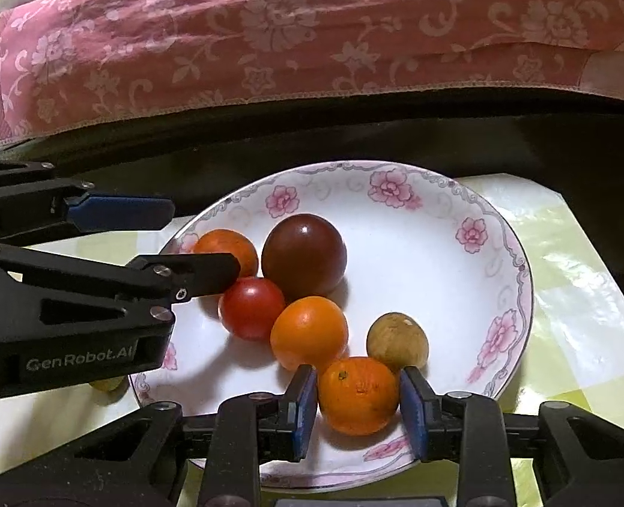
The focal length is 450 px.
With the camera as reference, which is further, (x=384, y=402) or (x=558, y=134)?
(x=558, y=134)

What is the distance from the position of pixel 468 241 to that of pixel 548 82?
0.119 m

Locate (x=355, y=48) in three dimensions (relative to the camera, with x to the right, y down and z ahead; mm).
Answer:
(23, -120, 240)

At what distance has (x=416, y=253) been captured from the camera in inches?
8.82

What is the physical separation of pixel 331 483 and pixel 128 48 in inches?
10.41

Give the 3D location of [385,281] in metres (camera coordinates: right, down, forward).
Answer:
(0.036, 0.014, 0.216)

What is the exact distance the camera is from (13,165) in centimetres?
16.9

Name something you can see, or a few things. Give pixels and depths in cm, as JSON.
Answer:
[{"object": "bed", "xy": [359, 26], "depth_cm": 23.1}]

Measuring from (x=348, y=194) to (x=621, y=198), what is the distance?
8.00 inches

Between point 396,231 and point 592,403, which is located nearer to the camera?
point 592,403

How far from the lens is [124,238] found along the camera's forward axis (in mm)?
289

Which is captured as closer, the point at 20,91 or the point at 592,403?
the point at 592,403

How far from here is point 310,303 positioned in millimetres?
186

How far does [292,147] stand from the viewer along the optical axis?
0.879 feet

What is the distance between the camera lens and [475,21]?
0.719 feet

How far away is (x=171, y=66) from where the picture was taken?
0.250m

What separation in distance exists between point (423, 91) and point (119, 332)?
211 millimetres

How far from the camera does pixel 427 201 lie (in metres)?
0.230
